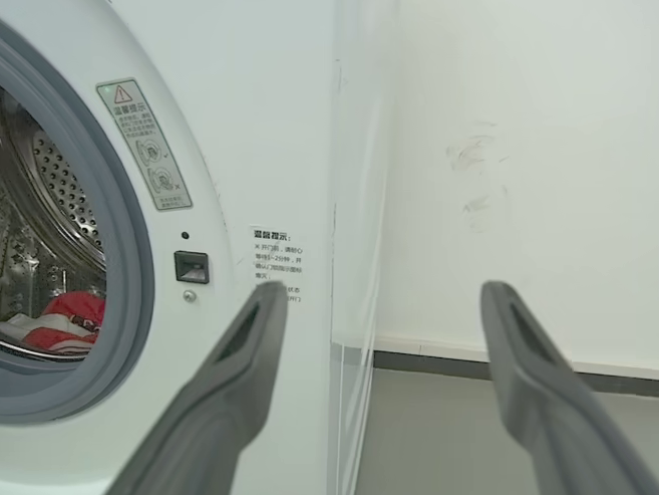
How far does the spot at 237,182 lie from the point of view of this shot (centimetres)?
29.7 cm
how far away is the clothes seen at 62,325 from the camera in this shot
I need it in centimetres.
65.4 cm
Given 200 cm, is the spot at 478,226 nearer the camera than that? Answer yes or no.
yes
Between the spot at 301,473 and the spot at 442,369, which is further from where the shot was taken?
the spot at 442,369
Work out how far the spot at 603,5 is from the camera's viewpoint. I need it in centimetres.
74.1 cm
Compute the norm of the vector from the clothes seen at 62,325 to the spot at 603,179. I need it in centimetres.
86.3 cm
Say the depth of the spot at 603,179. I need it in centimetres.
82.7 cm
Estimate how far from the lens the spot at 648,194 is. I need it in centimetres.
81.9 cm
